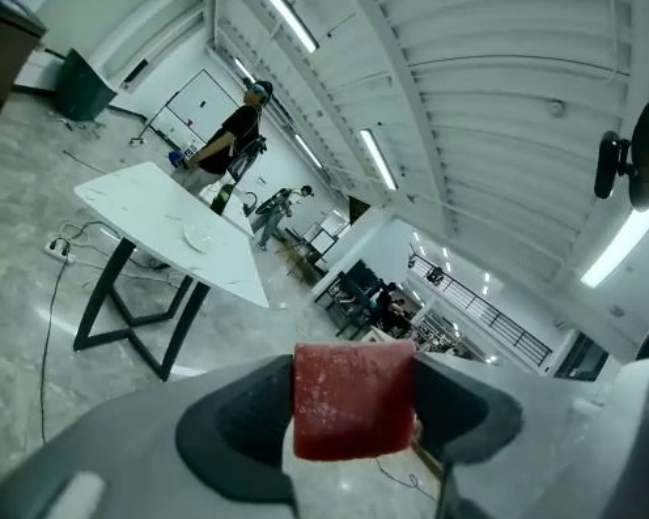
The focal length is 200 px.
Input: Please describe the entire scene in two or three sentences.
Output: The photo shows a tilted view of a bright indoor space with a glossy grey floor, a white ceiling and long strip lights. A white table with black legs stands on the left, with people standing beyond it and cables lying on the floor. In the foreground, a gripper holds or sits directly behind a red, block-like object.
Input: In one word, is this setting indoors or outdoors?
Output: Indoors
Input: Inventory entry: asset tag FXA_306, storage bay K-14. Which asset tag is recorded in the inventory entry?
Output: Asset tag FXA_306
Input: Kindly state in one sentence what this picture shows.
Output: The picture shows a gripper with a red, block-like object in front of it, in a large white room containing a white table and several people.
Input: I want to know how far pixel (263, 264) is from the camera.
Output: 3.66 m
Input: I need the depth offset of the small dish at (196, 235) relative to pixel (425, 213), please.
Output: -2.96 m
